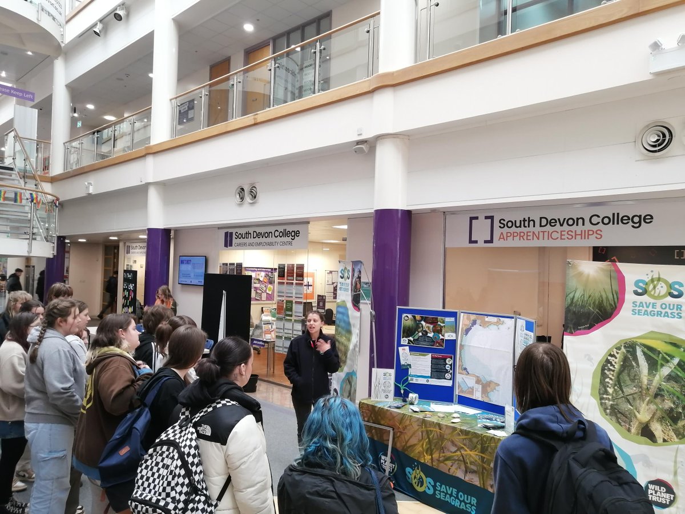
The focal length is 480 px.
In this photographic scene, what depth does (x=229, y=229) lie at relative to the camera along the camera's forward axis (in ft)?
31.5

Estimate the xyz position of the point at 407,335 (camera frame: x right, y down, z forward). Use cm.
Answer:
(62, 74, 455)

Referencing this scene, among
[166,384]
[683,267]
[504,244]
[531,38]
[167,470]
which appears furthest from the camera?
[504,244]

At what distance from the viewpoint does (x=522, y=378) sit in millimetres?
1783

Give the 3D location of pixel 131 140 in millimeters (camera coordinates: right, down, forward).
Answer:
(-4868, -2674, 11078)

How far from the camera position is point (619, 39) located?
429 cm

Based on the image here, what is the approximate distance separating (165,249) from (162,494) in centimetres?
918

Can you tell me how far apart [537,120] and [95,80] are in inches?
507

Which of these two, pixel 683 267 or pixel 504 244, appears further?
pixel 504 244

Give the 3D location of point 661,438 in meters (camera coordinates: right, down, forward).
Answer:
(1.98, 1.13, 2.99)

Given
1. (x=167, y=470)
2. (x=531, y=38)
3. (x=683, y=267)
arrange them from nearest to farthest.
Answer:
(x=167, y=470), (x=683, y=267), (x=531, y=38)

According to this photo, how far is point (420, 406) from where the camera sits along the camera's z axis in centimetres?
415

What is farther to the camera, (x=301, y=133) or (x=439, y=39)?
(x=301, y=133)

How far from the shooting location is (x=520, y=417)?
1701 millimetres

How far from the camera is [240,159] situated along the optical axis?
8188 mm

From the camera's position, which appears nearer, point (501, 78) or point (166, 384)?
point (166, 384)

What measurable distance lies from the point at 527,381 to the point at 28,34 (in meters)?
15.3

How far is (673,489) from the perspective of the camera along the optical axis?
2.95 metres

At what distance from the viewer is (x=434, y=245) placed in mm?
6422

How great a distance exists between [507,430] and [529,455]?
6.74 feet

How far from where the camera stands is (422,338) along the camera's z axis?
14.7 ft

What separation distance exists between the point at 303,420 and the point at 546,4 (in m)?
4.89

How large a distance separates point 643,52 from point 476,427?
3.48 metres
